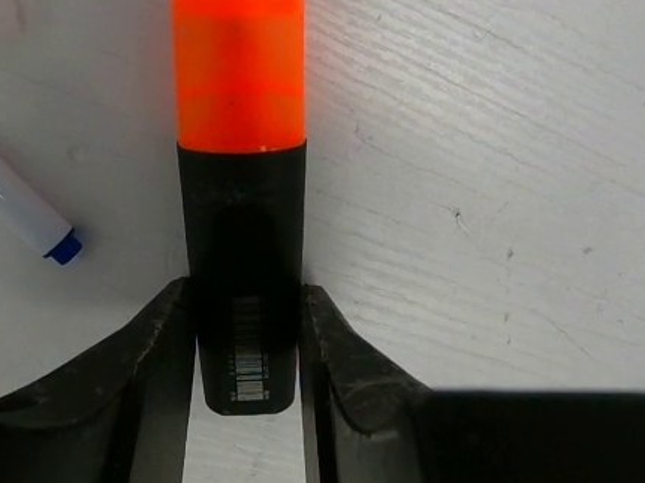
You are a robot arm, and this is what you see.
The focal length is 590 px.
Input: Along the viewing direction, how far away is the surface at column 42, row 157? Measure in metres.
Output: ~0.130 m
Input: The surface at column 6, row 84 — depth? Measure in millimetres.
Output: ~122 mm
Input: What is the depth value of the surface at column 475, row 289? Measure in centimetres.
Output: ~15.9 cm
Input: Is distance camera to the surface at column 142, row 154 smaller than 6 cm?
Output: No
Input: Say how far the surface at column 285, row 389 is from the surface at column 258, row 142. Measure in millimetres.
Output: ~68 mm
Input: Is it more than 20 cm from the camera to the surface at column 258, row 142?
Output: No
